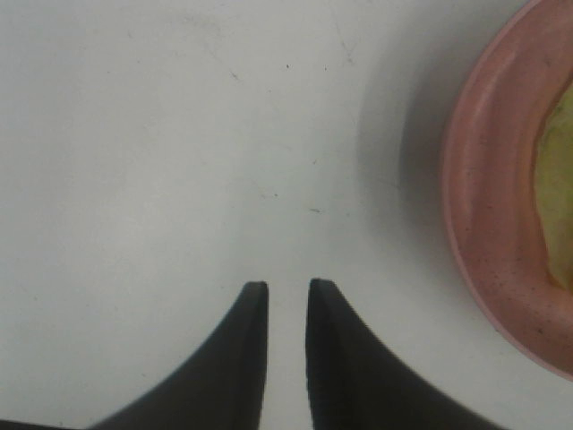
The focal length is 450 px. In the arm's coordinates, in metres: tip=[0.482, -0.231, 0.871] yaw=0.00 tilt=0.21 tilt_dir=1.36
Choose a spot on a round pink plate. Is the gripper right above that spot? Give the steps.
Round pink plate: pixel (522, 73)
Going straight down, the gripper lands at: (270, 220)
Offset right in the picture: about 0.133 m
Offset up in the picture: about 0.079 m
Picture right, in the arm's axes = (cos(yaw), sin(yaw)) = (cos(0.00), sin(0.00)) = (1.000, 0.000)
Picture up, in the arm's axes = (-sin(yaw), cos(yaw)) = (0.000, 1.000)
Move = offset right * picture right + offset up * picture up = 0.133 * (1.000, 0.000) + 0.079 * (0.000, 1.000) = (0.133, 0.079) m
Target = tip + move = (0.482, -0.231) + (0.133, 0.079) = (0.615, -0.152) m
Length of the move = sqrt(0.133^2 + 0.079^2) = 0.155 m
Lined up (within 0.02 m)? 0.155 >= 0.02, so no
